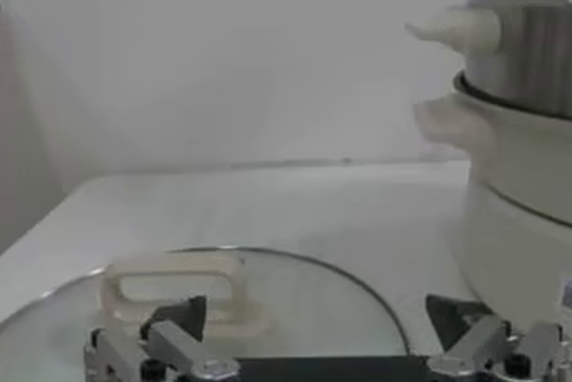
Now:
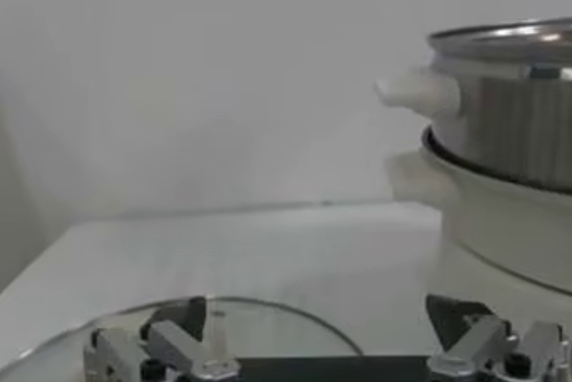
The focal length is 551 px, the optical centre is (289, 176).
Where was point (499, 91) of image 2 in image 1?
[542, 19]
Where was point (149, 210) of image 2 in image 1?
[167, 165]
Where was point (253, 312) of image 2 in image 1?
[273, 262]
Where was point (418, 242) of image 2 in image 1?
[444, 198]
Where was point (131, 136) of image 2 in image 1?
[149, 89]
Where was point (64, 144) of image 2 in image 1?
[82, 96]
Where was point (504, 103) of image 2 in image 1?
[549, 33]
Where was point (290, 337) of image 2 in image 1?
[311, 286]
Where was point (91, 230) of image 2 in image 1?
[108, 183]
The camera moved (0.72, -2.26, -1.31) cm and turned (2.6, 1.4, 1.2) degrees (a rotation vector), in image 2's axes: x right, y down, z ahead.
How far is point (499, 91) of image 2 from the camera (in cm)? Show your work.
In image 1: (542, 19)
Lens distortion: small
Corrected for the turn = (542, 19) rotated by (-2.6, -1.4, -1.2) degrees = (520, 42)
Parallax in y = 42 - 91 = -49 px
Pixels from centre = 42 - 176 = -134 px
Depth = (focal length * move down - pixels from centre * move ahead) / parallax = (551 * (-2.26) - (-134) * (-1.31)) / (-49) = (-1245.26 - 175.54) / (-49) = -1420.8 / (-49) = 29.0 cm
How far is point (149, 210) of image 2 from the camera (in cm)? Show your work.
In image 1: (167, 165)
Lens distortion: small
Corrected for the turn = (167, 165) rotated by (-2.6, -1.4, -1.2) degrees = (153, 193)
Parallax in y = 193 - 210 = -17 px
Pixels from centre = 193 - 176 = 17 px
Depth = (focal length * move down - pixels from centre * move ahead) / parallax = (551 * (-2.26) - 17 * (-1.31)) / (-17) = (-1245.26 - (-22.27)) / (-17) = -1222.99 / (-17) = 71.9 cm
